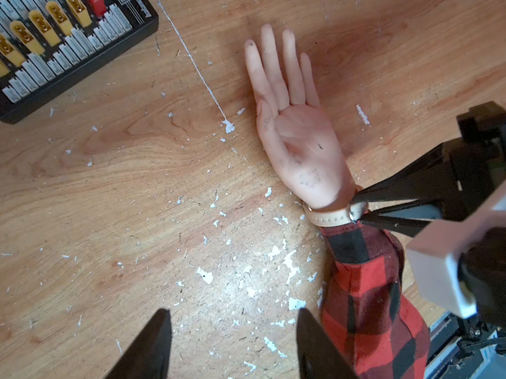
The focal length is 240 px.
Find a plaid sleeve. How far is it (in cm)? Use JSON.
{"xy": [374, 326], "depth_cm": 23.2}
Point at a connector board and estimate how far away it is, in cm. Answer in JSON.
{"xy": [42, 32], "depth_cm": 17.6}
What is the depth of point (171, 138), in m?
0.226
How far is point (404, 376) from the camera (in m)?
0.240
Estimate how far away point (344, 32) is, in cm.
28.6
